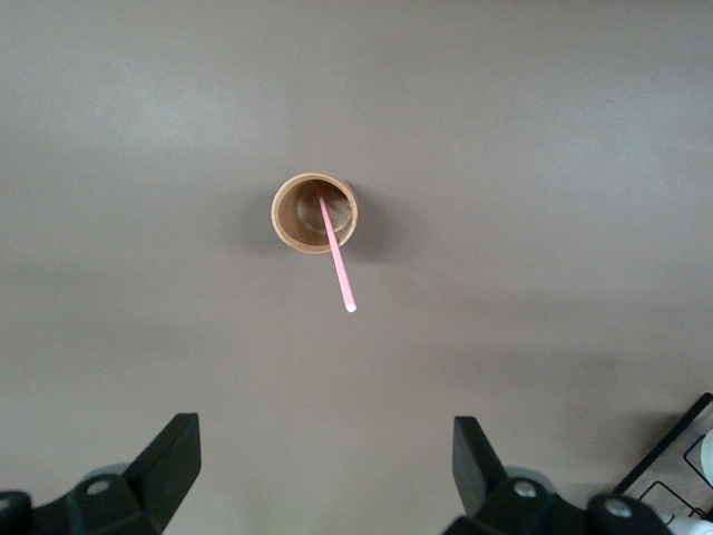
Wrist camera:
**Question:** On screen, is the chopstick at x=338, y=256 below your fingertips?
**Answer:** no

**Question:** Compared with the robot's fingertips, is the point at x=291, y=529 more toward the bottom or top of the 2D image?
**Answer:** bottom

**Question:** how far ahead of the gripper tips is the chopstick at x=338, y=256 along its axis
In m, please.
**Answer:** 0.242

